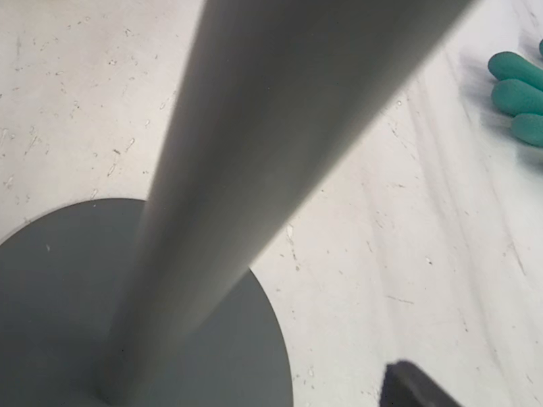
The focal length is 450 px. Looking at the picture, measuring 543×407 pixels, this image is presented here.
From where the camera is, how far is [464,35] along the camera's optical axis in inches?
14.51

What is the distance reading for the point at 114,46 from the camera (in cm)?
24.3

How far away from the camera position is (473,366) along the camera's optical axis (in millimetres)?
250

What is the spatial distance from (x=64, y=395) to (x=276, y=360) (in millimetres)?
87

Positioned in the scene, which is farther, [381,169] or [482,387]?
[381,169]

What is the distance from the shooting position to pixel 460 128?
1.048 feet

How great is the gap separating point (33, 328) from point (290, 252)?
0.12m

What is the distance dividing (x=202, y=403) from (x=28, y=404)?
0.07 meters

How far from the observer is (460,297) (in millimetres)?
263

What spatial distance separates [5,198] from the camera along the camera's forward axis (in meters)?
0.19

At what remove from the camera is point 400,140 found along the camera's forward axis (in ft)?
0.97

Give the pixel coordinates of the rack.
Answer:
[286, 82]

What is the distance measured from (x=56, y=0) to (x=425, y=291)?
253 millimetres

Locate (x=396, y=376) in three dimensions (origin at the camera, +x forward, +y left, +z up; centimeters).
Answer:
(10.3, -2.3, -3.1)

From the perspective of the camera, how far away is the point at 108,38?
24.4 cm

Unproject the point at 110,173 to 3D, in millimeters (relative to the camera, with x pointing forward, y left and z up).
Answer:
(213, 79, 14)

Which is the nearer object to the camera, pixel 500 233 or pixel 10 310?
pixel 10 310

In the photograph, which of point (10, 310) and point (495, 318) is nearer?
point (10, 310)
